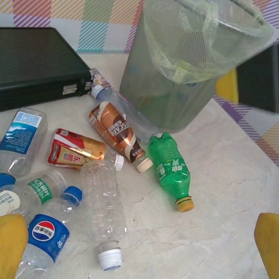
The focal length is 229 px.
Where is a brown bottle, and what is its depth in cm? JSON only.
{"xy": [118, 129], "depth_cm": 45.0}
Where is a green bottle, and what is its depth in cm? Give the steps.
Location: (169, 170)
Opposite edges: (159, 137), (186, 210)
Size in the image = sqrt((186 - 159)^2 + (210 - 137)^2) = 78 px
Actual size ≈ 15.6 cm
Depth = focal length * actual size / size in the image = 229 * 15.6 / 78 = 45.8 cm
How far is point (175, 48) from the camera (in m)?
0.39
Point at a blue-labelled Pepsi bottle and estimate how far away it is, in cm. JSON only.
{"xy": [49, 233], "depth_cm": 28.5}
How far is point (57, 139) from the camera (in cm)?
37.1
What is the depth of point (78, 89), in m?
0.52
